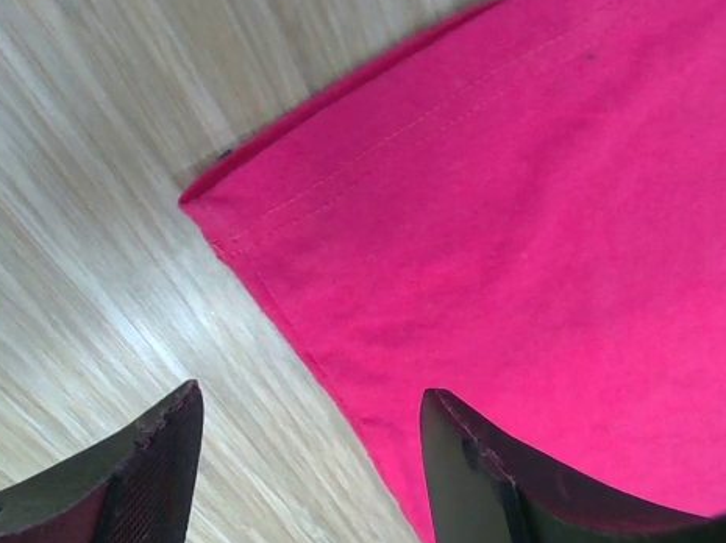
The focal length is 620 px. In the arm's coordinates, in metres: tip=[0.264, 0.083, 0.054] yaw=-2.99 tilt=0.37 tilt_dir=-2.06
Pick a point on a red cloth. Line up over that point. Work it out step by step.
Red cloth: at (551, 214)
Spot straight below the gripper: (284, 312)
Error right in the picture ≈ 0.083 m
Error up in the picture ≈ 0.024 m
Picture right, in the arm's axes = (cos(yaw), sin(yaw)) = (cos(-2.99), sin(-2.99)) = (-0.989, -0.151)
Picture up, in the arm's axes = (-sin(yaw), cos(yaw)) = (0.151, -0.989)
Move = error right × picture right + error up × picture up = 0.083 × (-0.989, -0.151) + 0.024 × (0.151, -0.989) = (-0.078, -0.036) m
New position = tip + move = (0.264, 0.083) + (-0.078, -0.036) = (0.186, 0.047) m
Length of the move = √((-0.078)² + (-0.036)²) = 0.086 m
Already lined up (within 0.02 m)? 0.086 ≥ 0.02, so no
